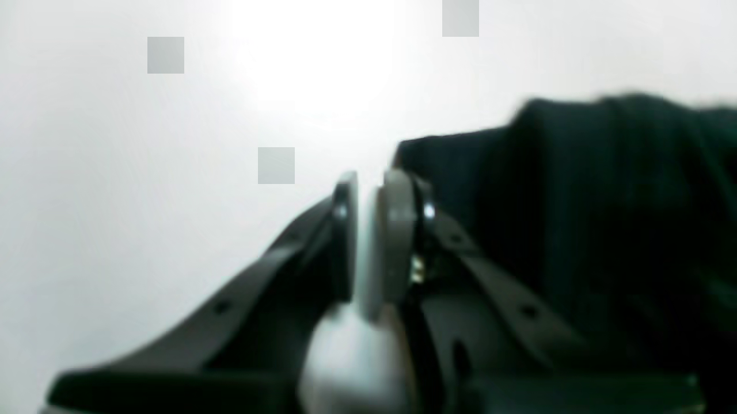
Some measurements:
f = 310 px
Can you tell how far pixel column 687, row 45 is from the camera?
The depth is 14.1 cm.
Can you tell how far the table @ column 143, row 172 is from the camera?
The depth is 10.5 cm.
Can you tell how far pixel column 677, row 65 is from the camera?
The depth is 14.1 cm.
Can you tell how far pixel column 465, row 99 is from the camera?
The depth is 12.3 cm.
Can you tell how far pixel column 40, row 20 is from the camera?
The depth is 9.4 cm.
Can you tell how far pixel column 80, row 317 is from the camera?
The depth is 10.4 cm.
